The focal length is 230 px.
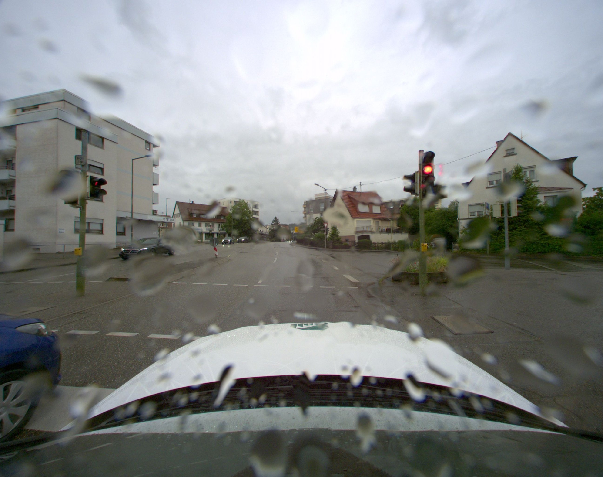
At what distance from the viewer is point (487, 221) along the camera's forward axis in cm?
1952

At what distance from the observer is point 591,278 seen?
7010 millimetres

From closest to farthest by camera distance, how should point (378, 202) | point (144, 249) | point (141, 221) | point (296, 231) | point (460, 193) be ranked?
1. point (144, 249)
2. point (460, 193)
3. point (141, 221)
4. point (378, 202)
5. point (296, 231)

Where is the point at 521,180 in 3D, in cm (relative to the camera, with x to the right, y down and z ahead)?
(1738, -449, 1816)

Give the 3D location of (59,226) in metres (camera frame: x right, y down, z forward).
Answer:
(-21.93, -0.92, 20.10)

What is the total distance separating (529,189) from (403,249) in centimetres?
1861

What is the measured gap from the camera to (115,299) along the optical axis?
550 cm

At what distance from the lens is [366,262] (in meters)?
13.7

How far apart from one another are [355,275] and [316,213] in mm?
55463

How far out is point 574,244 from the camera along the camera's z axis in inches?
641

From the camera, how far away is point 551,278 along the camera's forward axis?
275 inches

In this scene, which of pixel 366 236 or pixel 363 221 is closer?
pixel 366 236

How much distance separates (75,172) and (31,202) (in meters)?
24.5

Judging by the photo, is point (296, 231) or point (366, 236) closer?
point (366, 236)

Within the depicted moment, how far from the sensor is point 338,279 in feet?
26.7

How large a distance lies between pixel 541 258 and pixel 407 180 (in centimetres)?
1814

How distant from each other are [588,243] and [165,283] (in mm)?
25895

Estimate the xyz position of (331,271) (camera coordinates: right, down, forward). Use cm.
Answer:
(117, 153, 1013)

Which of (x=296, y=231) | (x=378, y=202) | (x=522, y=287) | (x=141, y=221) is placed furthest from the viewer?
(x=296, y=231)

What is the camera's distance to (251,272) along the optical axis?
988 centimetres

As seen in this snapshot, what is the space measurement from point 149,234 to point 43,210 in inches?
436

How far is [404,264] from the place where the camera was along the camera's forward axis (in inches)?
304

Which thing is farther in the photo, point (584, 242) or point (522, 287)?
point (584, 242)
